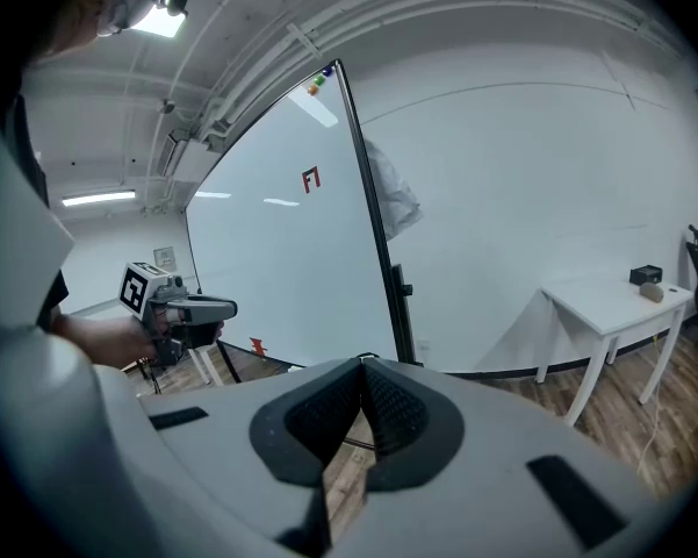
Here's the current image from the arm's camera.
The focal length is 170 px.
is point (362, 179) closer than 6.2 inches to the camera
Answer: no
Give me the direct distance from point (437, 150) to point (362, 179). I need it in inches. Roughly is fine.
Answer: 40 inches
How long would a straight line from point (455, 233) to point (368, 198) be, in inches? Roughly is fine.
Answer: 37 inches
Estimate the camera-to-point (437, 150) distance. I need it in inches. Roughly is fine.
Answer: 36 inches
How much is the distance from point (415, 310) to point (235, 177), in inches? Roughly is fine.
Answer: 53 inches
